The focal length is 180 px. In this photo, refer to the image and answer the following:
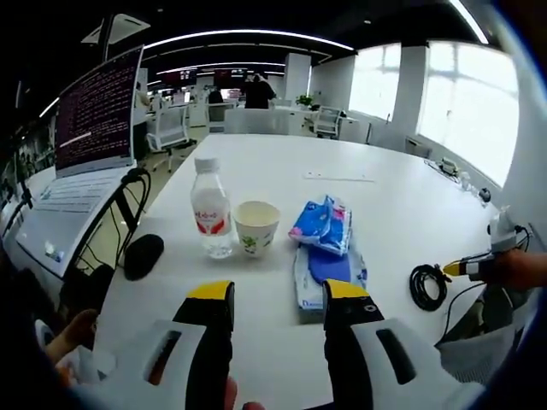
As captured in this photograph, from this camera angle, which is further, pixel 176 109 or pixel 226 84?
pixel 226 84

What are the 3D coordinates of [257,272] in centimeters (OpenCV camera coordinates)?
(-3.4, 11.3, 27.9)

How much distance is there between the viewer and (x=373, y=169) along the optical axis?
2.455 ft

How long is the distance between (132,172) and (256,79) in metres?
2.72

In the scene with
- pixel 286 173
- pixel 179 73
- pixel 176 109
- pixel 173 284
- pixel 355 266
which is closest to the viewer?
pixel 173 284

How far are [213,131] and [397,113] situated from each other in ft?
10.63

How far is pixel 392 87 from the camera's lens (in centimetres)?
253.4

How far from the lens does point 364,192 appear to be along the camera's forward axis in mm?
542

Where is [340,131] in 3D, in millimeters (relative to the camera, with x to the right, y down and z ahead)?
(1238, -1437, 3263)

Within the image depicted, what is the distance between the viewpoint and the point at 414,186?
0.66 m

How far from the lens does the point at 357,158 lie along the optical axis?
33.37 inches

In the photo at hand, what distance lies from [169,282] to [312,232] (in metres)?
0.26

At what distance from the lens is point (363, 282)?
261 millimetres

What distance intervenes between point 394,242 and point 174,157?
2.97 meters

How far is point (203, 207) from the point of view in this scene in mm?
226

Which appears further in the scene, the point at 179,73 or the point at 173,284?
the point at 179,73

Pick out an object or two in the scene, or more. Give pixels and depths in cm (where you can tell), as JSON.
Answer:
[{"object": "water bottle", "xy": [210, 209]}, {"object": "tissue packs", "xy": [323, 243], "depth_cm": 29.7}, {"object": "cable", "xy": [428, 286]}, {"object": "paper cup", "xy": [255, 226], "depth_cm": 25.3}]

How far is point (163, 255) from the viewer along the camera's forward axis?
276 millimetres
